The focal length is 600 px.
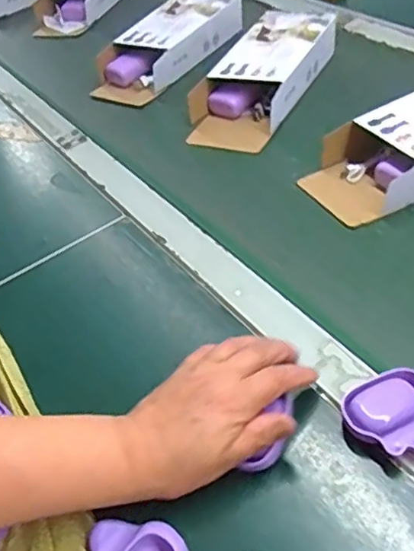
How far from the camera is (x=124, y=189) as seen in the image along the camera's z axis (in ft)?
2.116

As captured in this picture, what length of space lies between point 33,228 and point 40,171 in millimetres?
99

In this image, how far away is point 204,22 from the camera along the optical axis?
0.808 metres

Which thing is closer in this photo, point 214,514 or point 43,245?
point 214,514

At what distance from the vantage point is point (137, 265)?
0.559 m

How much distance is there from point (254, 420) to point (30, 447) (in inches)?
5.46

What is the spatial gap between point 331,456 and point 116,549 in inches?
5.88

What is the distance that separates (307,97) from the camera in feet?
2.363

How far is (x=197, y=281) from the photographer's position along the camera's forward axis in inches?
21.00

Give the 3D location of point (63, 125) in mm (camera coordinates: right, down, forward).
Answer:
(-179, -188, 744)

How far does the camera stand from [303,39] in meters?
0.725

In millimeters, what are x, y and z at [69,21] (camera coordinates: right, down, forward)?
(-228, -420, 987)

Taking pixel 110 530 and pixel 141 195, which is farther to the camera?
pixel 141 195

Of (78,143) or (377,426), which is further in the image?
(78,143)

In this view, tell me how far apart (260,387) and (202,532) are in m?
0.097

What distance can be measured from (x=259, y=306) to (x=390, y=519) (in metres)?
0.195

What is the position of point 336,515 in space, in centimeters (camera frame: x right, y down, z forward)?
(7.9, 14.7, 37.3)

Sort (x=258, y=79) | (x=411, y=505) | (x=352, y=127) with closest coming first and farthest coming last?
(x=411, y=505)
(x=352, y=127)
(x=258, y=79)

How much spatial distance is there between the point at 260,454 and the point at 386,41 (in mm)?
613

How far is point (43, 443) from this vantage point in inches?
13.81

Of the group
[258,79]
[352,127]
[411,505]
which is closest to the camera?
[411,505]

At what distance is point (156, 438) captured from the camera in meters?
0.373

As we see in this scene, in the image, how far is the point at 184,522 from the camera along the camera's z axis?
377 millimetres
